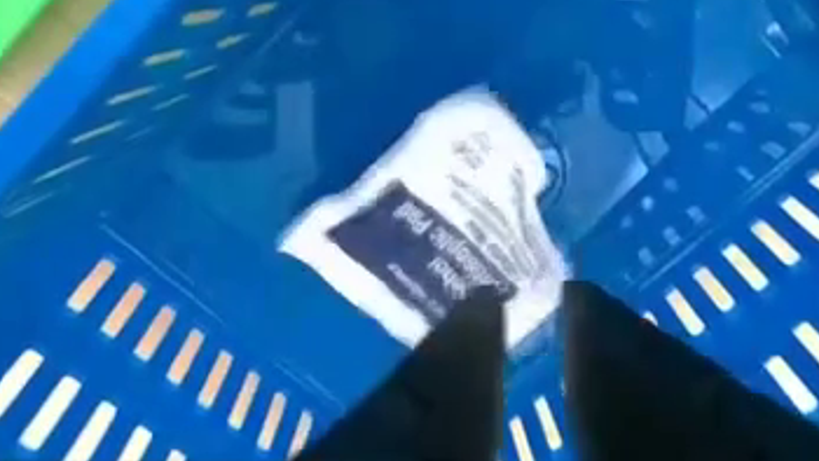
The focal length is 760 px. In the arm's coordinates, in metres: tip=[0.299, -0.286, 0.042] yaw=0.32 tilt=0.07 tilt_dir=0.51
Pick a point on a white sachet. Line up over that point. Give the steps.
White sachet: at (441, 228)
Going straight down, the gripper lands at: (498, 226)
Error right in the image: about -0.011 m
Error up in the image: about -0.001 m
Image right, in the arm's axes = (cos(yaw), sin(yaw)) = (cos(0.32), sin(0.32)) = (0.949, 0.315)
Image up, in the arm's axes = (-sin(yaw), cos(yaw)) = (-0.315, 0.949)
Move = error right * image right + error up * image up = -0.011 * (0.949, 0.315) + (-0.001) * (-0.315, 0.949) = (-0.010, -0.004) m
Goal = tip + move = (0.299, -0.286) + (-0.010, -0.004) = (0.289, -0.290) m
Distance to move = sqrt((-0.010)^2 + (-0.004)^2) = 0.011 m
Already lined up (within 0.02 m)? 0.011 < 0.02, so yes
